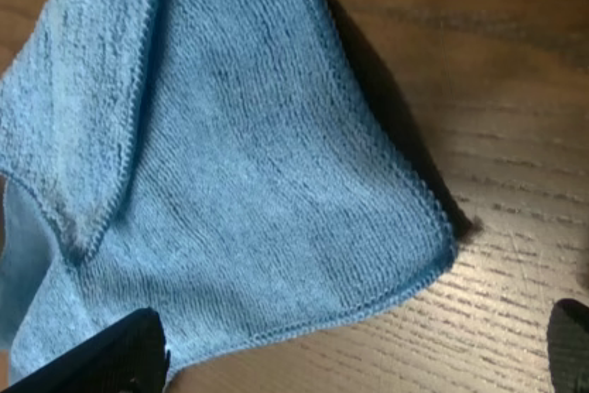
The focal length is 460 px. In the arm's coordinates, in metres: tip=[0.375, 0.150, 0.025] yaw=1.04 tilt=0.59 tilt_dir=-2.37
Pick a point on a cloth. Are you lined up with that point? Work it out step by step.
Cloth: at (219, 202)
Going straight down, the gripper lands at: (407, 282)
Offset right in the picture ≈ -0.075 m
Offset up in the picture ≈ 0.006 m
Picture right, in the arm's axes = (cos(yaw), sin(yaw)) = (cos(1.04), sin(1.04)) = (0.506, 0.862)
Picture up, in the arm's axes = (-sin(yaw), cos(yaw)) = (-0.862, 0.506)
Move = offset right × picture right + offset up × picture up = -0.075 × (0.506, 0.862) + 0.006 × (-0.862, 0.506) = (-0.043, -0.062) m
Target = tip + move = (0.375, 0.150) + (-0.043, -0.062) = (0.332, 0.088) m
Distance to move = √((-0.043)² + (-0.062)²) = 0.075 m
Lined up (within 0.02 m)? 0.075 ≥ 0.02, so no
